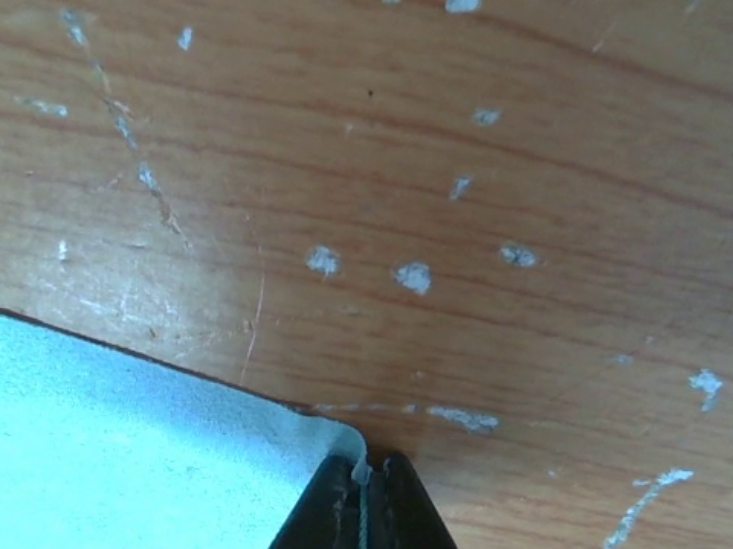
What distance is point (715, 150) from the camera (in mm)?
71

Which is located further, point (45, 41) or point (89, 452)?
point (89, 452)

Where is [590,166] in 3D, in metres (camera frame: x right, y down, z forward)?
(0.027, -0.013, 0.072)

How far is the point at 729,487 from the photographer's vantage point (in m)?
0.094

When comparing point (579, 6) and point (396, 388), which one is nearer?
point (579, 6)

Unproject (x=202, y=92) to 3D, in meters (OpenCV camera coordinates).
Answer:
(-0.019, -0.021, 0.070)

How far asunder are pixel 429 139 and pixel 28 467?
3.20 inches

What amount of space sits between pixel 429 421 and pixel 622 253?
3.6cm

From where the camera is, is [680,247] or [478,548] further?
[478,548]

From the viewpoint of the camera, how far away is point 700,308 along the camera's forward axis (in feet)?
0.263

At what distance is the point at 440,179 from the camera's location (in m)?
0.073

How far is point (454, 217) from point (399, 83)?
18 mm

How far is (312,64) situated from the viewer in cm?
6.8

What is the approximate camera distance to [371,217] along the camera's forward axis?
2.98 inches

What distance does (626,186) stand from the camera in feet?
0.240

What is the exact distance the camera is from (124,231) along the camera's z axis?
0.254ft

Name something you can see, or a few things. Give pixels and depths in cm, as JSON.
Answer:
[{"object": "light blue square cloth", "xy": [55, 491], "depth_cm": 9.7}]

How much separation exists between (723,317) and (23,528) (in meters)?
0.115
